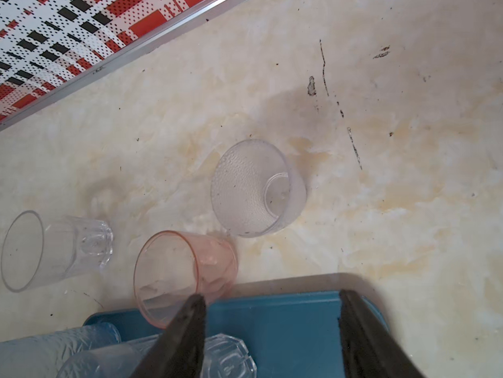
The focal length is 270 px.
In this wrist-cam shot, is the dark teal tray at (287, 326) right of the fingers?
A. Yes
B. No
A

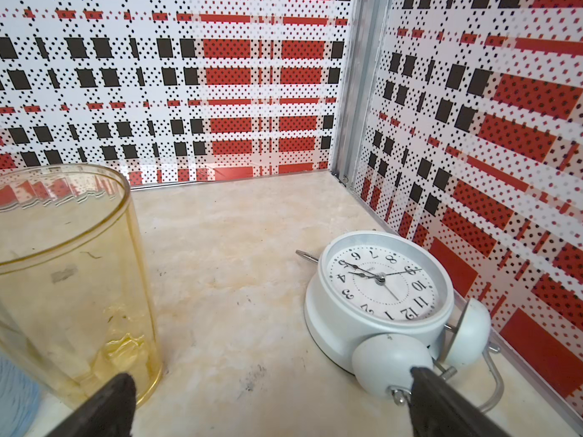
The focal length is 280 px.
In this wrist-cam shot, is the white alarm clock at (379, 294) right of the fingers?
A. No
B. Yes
B

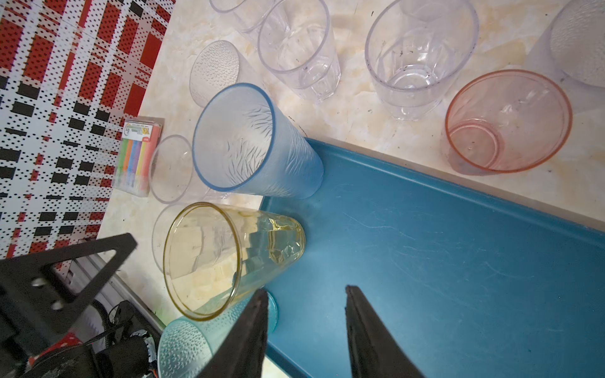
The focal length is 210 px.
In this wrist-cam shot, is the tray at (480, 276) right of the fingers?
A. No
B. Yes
B

